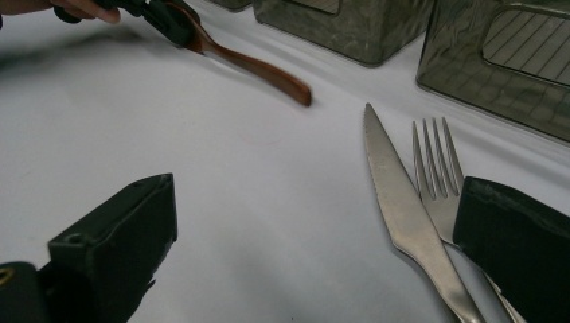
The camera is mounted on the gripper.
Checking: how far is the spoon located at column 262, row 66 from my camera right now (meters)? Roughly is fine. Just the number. 0.23
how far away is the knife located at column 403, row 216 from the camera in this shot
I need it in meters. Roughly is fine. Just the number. 0.14
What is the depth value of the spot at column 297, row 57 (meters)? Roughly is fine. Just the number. 0.24
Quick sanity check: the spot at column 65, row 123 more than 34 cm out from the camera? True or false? false
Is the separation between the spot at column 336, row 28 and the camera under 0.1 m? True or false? false
